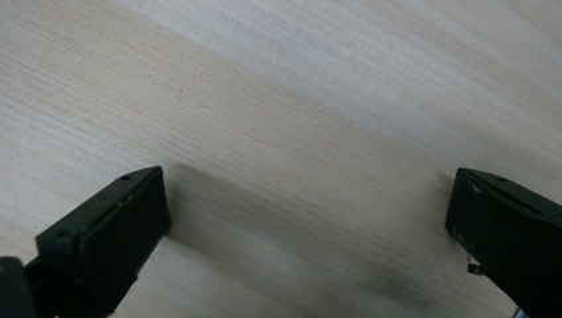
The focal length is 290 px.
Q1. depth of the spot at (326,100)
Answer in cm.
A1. 9.8 cm

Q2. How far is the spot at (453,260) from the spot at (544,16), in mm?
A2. 88 mm

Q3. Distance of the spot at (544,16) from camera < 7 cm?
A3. no

